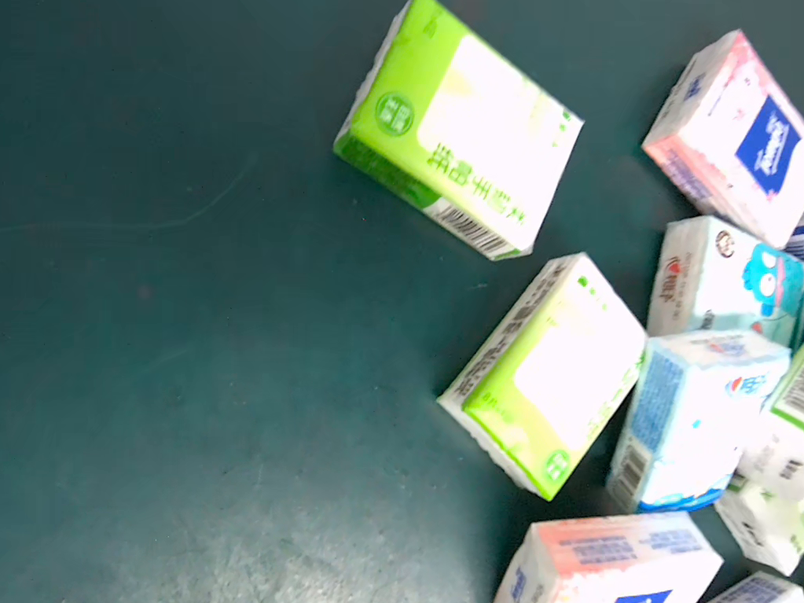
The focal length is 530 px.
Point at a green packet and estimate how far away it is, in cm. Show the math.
Position in the image: (457, 129)
Endpoints: (372, 67), (554, 191)
Size in pixels = √((554 - 372)² + (191 - 67)²) = 220 px
Physical size ≈ 7.1 cm
Depth = focal length × physical size / size in pixels = 530 × 7.1 / 220 = 17.1 cm
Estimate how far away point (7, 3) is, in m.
0.15
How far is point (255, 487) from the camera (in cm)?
18.0
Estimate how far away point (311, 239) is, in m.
0.18
